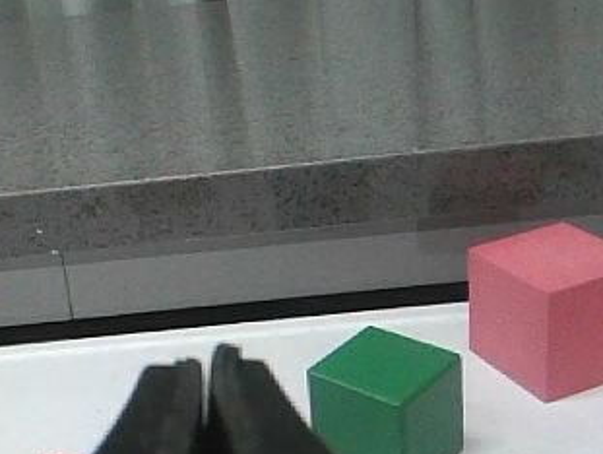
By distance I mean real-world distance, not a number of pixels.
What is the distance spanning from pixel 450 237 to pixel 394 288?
0.046m

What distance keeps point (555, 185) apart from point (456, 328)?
9.6cm

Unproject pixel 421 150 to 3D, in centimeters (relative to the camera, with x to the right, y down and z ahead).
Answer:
(6.6, -4.2, 53.5)

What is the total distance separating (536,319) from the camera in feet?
1.520

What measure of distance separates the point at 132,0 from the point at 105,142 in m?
0.604

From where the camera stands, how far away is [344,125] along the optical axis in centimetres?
59.1

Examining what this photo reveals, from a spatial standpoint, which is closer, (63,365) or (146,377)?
(146,377)

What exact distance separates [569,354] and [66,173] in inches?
11.34

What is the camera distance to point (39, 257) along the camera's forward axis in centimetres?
54.0

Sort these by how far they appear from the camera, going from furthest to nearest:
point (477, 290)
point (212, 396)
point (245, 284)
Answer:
point (245, 284) → point (477, 290) → point (212, 396)

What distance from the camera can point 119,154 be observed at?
574mm

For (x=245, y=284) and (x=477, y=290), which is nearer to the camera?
(x=477, y=290)

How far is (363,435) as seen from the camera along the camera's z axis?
412 mm

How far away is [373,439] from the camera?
40.8cm

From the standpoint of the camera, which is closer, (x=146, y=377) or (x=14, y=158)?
(x=146, y=377)

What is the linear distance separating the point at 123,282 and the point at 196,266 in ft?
0.148

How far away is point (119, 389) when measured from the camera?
19.89 inches

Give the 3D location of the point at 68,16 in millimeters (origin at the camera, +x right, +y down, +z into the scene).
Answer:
(-278, -252, 1114)

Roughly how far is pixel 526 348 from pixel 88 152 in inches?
11.17

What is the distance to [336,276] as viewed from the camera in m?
0.569

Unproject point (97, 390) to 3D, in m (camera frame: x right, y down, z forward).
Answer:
(-0.109, 0.088, 0.505)

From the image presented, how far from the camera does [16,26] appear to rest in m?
1.086

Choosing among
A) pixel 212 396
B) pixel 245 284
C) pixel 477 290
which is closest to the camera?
pixel 212 396
